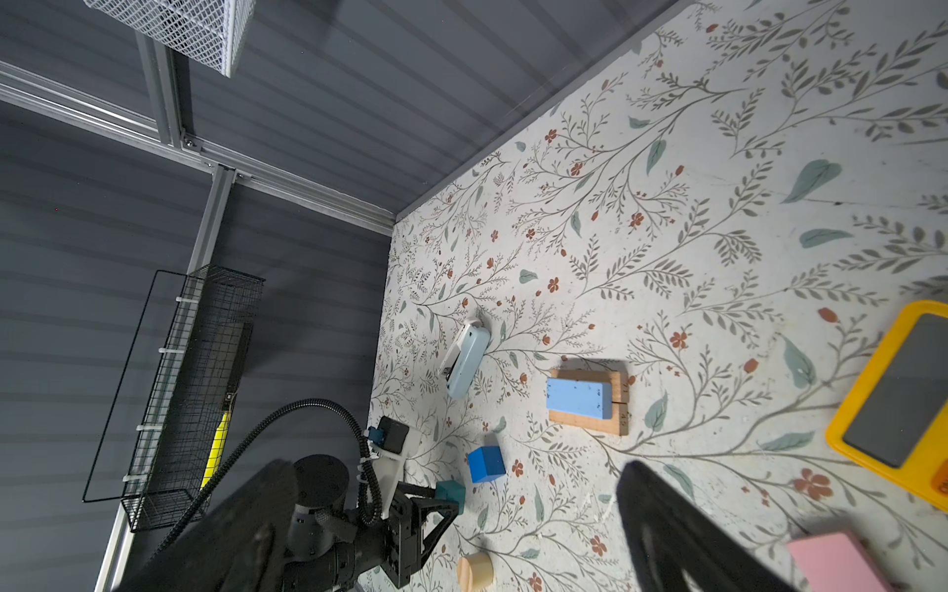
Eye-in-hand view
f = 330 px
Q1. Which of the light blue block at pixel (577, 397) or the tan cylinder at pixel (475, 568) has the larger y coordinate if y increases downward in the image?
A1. the tan cylinder

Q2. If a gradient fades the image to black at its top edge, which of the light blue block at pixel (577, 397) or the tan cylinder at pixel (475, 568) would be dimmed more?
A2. the light blue block

